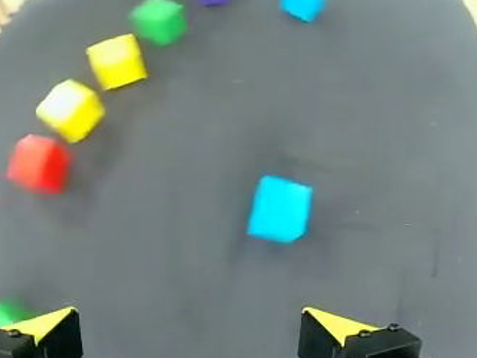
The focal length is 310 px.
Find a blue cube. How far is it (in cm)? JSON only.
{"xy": [280, 217], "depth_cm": 17.3}
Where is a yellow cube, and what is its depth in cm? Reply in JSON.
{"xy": [116, 58], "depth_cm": 20.9}
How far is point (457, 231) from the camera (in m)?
0.19
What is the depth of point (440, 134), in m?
0.22
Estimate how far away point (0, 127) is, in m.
0.23
